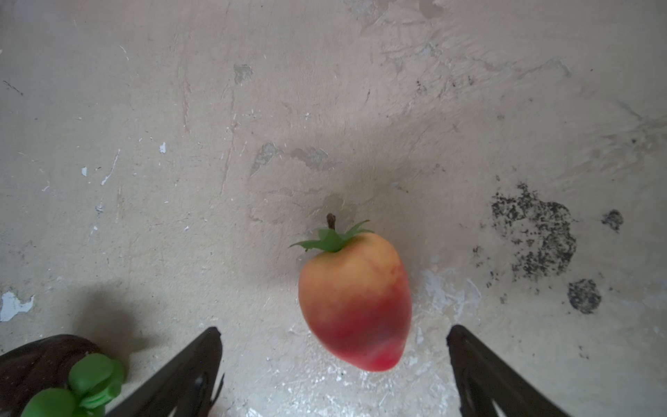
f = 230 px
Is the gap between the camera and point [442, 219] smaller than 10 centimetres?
No

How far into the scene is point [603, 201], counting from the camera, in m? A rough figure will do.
Roughly 0.15 metres

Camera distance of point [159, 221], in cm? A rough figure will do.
Roughly 18 centimetres

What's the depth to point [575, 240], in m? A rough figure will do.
Roughly 0.15 metres

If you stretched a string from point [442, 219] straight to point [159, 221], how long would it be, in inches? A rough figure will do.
Roughly 8 inches

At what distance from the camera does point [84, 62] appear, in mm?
Roughly 212 millimetres

